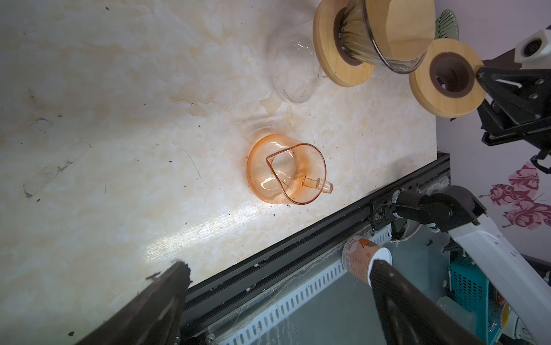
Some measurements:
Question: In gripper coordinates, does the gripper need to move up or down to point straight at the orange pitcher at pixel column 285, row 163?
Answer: In the end effector's frame, pointing straight at the orange pitcher at pixel column 285, row 163 requires the gripper to move down.

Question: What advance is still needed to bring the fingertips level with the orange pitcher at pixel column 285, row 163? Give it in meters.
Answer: Roughly 0.238 m ahead of the tips.

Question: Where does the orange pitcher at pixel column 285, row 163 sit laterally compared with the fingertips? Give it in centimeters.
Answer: For the orange pitcher at pixel column 285, row 163: 1.6 cm right.

